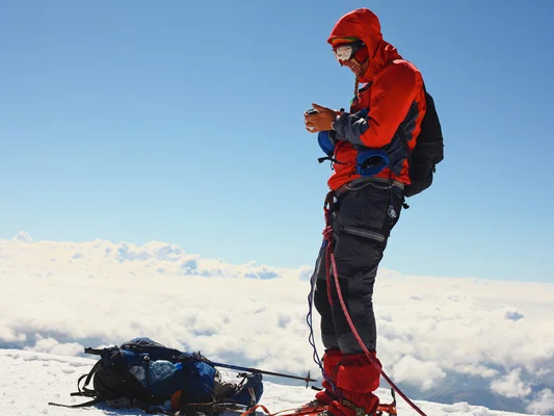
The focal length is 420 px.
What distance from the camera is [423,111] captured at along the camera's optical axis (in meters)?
3.68

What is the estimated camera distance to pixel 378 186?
11.8 feet

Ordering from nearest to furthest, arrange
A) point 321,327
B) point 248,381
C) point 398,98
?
point 398,98 < point 321,327 < point 248,381

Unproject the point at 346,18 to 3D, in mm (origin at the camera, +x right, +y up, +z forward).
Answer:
(631, 1716, 3799)

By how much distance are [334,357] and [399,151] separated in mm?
1985

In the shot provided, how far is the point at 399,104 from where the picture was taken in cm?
336

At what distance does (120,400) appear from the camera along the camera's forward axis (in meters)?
4.48

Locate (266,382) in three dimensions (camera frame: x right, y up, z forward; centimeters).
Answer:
(-17, -281, 678)

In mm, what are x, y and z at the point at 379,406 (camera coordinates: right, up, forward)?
(944, -1815, 3847)

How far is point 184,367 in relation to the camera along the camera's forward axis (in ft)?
15.9

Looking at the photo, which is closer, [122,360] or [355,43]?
[355,43]

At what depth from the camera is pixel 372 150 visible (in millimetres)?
3526

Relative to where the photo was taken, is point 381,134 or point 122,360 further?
point 122,360

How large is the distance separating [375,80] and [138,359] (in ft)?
12.9

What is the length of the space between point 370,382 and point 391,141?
201cm

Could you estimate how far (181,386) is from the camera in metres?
4.68

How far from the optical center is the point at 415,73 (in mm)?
3468

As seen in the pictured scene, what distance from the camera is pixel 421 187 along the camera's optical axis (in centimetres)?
407

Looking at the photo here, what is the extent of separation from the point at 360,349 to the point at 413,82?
2251mm

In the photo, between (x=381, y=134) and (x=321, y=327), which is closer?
(x=381, y=134)

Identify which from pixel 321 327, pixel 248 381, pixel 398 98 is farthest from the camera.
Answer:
pixel 248 381

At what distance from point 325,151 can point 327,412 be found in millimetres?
2344

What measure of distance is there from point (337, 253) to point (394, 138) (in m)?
1.11
